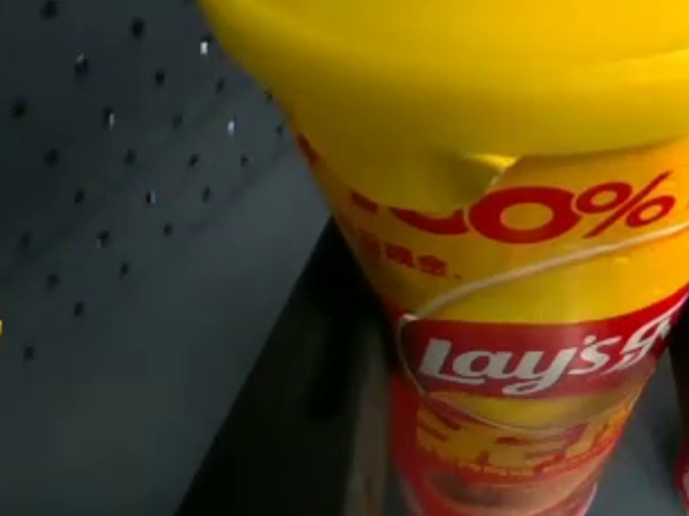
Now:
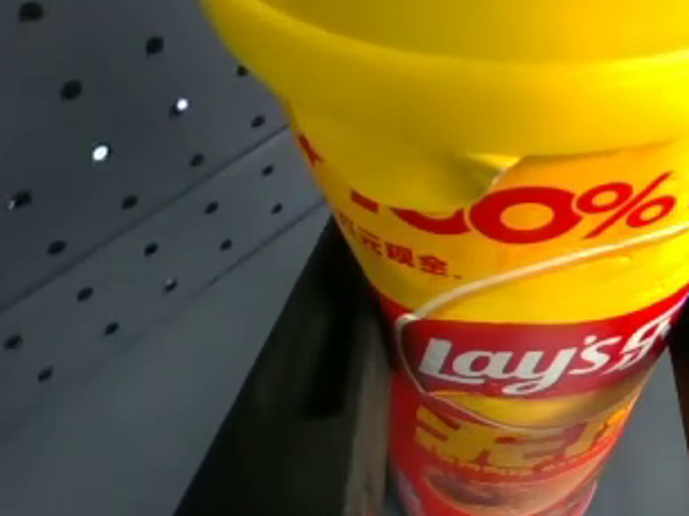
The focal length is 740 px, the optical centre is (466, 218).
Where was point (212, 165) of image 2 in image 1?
[145, 159]
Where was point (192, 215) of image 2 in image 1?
[133, 204]
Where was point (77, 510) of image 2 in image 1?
[74, 457]
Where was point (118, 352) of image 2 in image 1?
[86, 331]
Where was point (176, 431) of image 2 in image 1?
[147, 383]
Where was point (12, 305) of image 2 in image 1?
out of view
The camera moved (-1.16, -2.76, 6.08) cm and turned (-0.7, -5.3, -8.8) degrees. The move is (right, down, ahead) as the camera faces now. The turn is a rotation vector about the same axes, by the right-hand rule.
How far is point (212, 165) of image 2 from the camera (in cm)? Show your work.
Same point in image 1: (145, 159)
Lens distortion: small
Without the rotation = (145, 159) rotated by (0.7, 5.3, 8.8) degrees = (236, 110)
Disparity in y = 110 − 165 = -55 px
Pixels from centre = 110 − 218 = -108 px
Depth = (focal length × move down − pixels from centre × move ahead) / disparity = (740 × (-2.76) − (-108) × 6.08) / (-55) = (-2042.4 − (-656.64)) / (-55) = -1385.76 / (-55) = 25.2 cm
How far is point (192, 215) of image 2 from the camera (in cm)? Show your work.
Same point in image 1: (133, 204)
Lens distortion: small
Without the rotation = (133, 204) rotated by (0.7, 5.3, 8.8) degrees = (218, 152)
Disparity in y = 152 − 215 = -63 px
Pixels from centre = 152 − 218 = -66 px
Depth = (focal length × move down − pixels from centre × move ahead) / disparity = (740 × (-2.76) − (-66) × 6.08) / (-63) = (-2042.4 − (-401.28)) / (-63) = -1641.12 / (-63) = 26.0 cm
